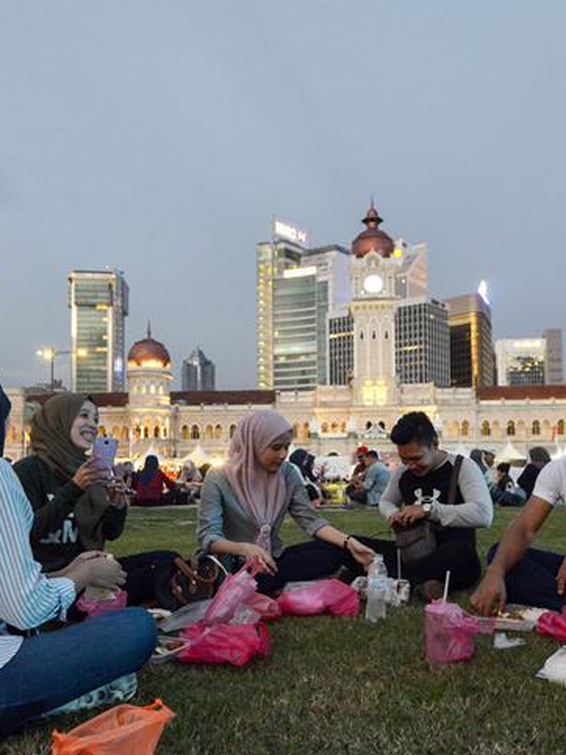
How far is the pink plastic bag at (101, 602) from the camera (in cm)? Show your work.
Edges: (76, 602), (127, 602)
Physical size: about 28.4 cm
Size in pixels = 127 - 76 = 51 px
Focal length: about 680 px
Depth = focal length * physical size / size in pixels = 680 * 28.4 / 51 = 378.7 cm
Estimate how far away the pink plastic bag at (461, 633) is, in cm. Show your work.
Edges: (423, 631), (491, 631)
Physical size: about 30.6 cm
Size in pixels = 491 - 423 = 68 px
Depth = focal length * physical size / size in pixels = 680 * 30.6 / 68 = 306.0 cm
